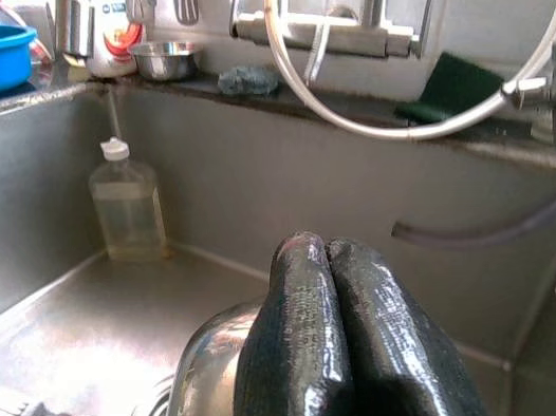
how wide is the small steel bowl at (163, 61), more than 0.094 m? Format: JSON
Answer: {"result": false}
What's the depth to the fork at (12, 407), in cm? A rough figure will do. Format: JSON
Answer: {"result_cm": 39}
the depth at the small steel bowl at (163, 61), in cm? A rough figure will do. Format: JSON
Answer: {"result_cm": 48}
